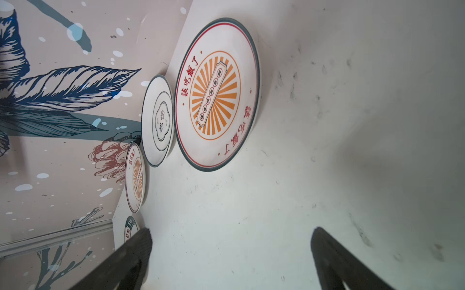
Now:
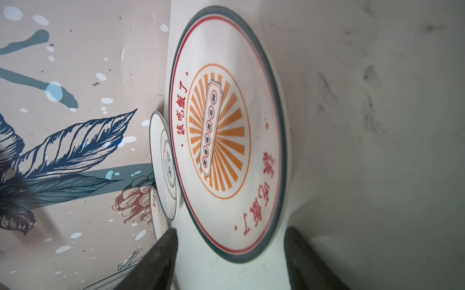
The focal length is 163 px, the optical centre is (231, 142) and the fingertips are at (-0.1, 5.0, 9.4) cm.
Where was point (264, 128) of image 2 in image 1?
[249, 93]
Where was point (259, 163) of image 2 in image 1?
[242, 112]
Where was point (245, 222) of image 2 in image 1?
[226, 148]
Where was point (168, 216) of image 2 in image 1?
[152, 164]
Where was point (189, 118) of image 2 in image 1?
[194, 84]
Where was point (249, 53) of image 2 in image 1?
[249, 52]
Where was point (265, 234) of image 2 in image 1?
[237, 147]
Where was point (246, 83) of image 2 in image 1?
[243, 68]
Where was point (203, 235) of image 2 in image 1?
[192, 163]
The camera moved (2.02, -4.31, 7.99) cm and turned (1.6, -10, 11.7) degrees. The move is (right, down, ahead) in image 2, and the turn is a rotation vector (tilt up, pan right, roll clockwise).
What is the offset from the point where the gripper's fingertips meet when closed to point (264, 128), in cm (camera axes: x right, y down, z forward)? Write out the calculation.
Match in image 1: (249, 93)
Lens distortion: small, but non-square pixels can throw off triangulation
Estimated depth ≈ 9.1 cm
Right of the camera = (x − centre x) × depth / focal length = (264 − 231) × 9.1 / 163 = 1.8 cm
Down from the camera = (y − centre y) × depth / focal length = (128 − 142) × 9.1 / 163 = -0.8 cm
Offset = (right, down, depth) − fingertips = (1.8, -0.8, 9.1) − (-0.1, 5.0, 9.4) = (1.9, -5.8, -0.3) cm
Is that point where the fingertips would close? no
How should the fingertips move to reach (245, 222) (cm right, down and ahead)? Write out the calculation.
Match in image 1: (226, 148)
Lens distortion: small
Without the rotation = (226, 148) rotated by (-1.6, 10, -11.7) degrees = (256, 151)
Shift in y = 151 − 222 = -71 px
Pixels from centre = 151 − 142 = 9 px
Depth = (focal length × move down − pixels from centre × move ahead) / shift = (163 × (-4.31) − 9 × 7.99) / (-71) = (-702.53 − 71.91) / (-71) = -774.44 / (-71) = 10.9 cm
Right of the camera ≈ 1.0 cm
Down from the camera ≈ 5.0 cm
Offset = (right, down, depth) − fingertips = (1.0, 5.0, 10.9) − (-0.1, 5.0, 9.4) = (1.1, 0.0, 1.5) cm
Is that point where the fingertips would close? maybe
